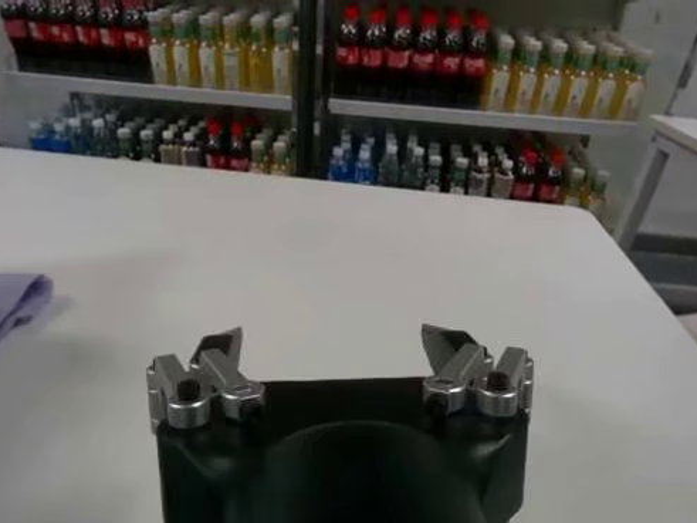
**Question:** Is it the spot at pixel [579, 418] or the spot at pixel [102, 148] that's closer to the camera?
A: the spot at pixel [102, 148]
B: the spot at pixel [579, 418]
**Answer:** B

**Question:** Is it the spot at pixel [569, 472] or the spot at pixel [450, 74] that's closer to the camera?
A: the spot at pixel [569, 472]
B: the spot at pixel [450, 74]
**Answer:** A

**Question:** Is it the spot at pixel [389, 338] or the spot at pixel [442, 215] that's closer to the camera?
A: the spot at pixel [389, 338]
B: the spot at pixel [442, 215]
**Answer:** A

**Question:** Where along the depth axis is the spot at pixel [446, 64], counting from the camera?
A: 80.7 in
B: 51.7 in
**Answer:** B

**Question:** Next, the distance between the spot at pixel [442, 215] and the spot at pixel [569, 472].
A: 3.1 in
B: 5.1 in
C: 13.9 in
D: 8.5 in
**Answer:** C

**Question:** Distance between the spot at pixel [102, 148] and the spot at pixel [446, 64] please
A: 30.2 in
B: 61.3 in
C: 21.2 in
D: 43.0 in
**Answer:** D

